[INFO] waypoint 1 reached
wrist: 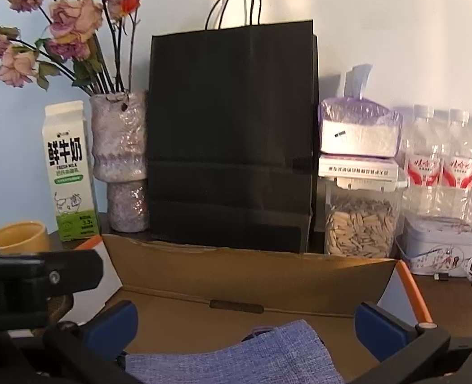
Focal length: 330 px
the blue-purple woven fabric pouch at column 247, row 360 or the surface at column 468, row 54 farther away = the surface at column 468, row 54
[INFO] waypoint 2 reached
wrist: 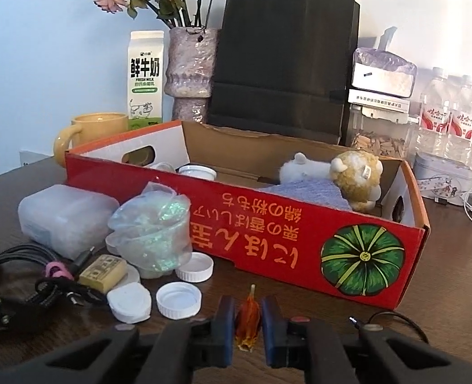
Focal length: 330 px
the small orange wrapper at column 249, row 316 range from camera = 0.120m
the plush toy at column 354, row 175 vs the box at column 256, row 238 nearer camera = the box
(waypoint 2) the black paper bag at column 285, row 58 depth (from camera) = 0.562m
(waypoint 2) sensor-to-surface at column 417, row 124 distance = 0.513m
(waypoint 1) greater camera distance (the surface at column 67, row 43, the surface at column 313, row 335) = the surface at column 67, row 43
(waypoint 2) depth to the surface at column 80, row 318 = 0.192m
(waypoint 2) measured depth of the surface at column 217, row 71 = 0.623m
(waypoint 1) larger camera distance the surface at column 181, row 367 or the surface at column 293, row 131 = the surface at column 293, row 131
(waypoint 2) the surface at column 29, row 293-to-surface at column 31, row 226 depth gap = 0.050m
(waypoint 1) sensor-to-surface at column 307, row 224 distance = 0.451m
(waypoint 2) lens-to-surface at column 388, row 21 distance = 0.550m
